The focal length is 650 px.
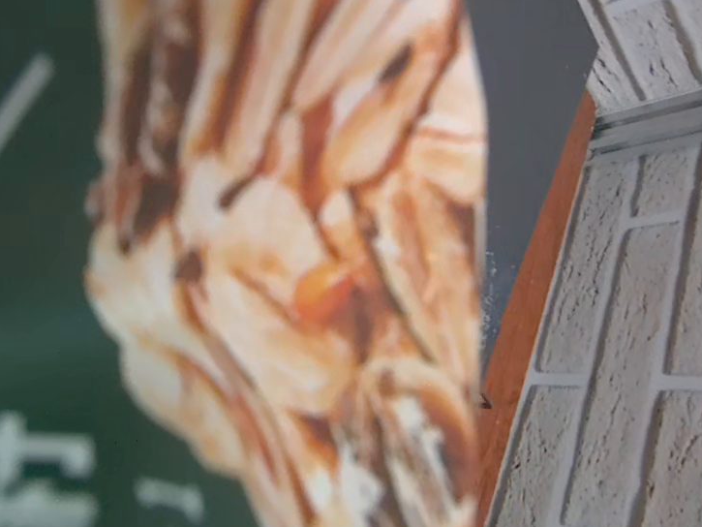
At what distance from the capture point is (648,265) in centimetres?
55.7

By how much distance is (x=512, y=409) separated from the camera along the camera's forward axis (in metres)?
0.542

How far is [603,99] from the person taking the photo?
0.680 meters

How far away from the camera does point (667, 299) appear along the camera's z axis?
1.752 feet

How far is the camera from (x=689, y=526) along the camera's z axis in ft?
1.447

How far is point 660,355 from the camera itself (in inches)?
20.27

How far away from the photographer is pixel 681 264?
0.544m
